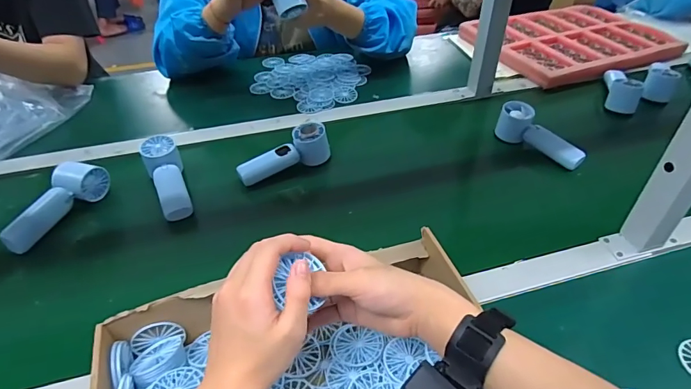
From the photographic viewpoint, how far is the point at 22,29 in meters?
0.929

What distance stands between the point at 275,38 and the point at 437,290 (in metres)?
0.845

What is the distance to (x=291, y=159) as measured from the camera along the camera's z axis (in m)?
0.692

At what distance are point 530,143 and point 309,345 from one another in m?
0.507

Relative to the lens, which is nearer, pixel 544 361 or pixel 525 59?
pixel 544 361

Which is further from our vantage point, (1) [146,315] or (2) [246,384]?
(1) [146,315]

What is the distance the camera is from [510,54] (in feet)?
3.050

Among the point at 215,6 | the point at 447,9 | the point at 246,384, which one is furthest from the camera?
the point at 447,9

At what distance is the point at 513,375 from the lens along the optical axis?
0.321m

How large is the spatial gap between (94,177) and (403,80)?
636mm

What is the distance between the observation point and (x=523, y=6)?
120.3 centimetres

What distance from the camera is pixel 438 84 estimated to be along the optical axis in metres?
1.067

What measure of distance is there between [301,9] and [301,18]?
3.5 cm

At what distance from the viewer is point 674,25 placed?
116.0cm

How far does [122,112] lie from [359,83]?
2.016ft

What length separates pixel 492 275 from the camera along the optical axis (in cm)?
53.3

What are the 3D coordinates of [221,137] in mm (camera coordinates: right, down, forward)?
(-220, -102, 761)

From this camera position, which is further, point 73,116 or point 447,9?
point 447,9

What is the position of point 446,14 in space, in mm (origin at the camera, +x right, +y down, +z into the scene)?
(370, -661, 1551)

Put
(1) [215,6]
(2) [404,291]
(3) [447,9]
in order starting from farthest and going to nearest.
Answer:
(3) [447,9]
(1) [215,6]
(2) [404,291]

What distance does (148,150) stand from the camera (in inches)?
26.31

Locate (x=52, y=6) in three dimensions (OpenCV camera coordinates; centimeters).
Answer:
(-61.1, -39.4, 90.1)

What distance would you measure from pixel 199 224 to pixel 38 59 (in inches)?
20.80
